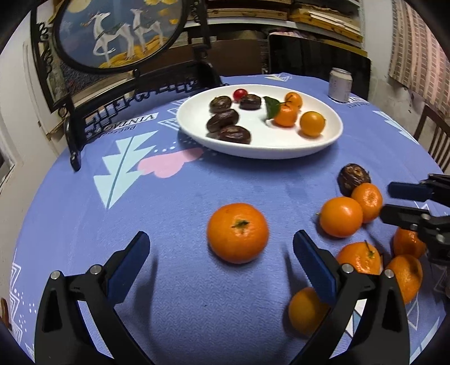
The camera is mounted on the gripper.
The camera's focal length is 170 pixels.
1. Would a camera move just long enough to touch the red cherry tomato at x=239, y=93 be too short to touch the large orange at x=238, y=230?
no
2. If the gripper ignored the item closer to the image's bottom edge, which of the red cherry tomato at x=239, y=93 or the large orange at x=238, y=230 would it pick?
the red cherry tomato
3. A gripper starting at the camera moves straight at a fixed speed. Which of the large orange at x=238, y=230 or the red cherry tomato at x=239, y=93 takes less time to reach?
the large orange
